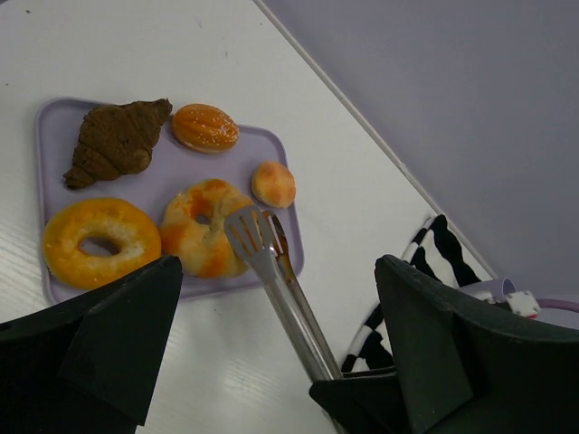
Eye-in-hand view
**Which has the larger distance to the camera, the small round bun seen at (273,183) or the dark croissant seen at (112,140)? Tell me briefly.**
The small round bun is further.

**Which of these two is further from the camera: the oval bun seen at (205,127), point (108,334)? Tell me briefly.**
The oval bun seen at (205,127) is deeper.

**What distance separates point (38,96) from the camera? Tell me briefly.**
That's 34.3 centimeters.

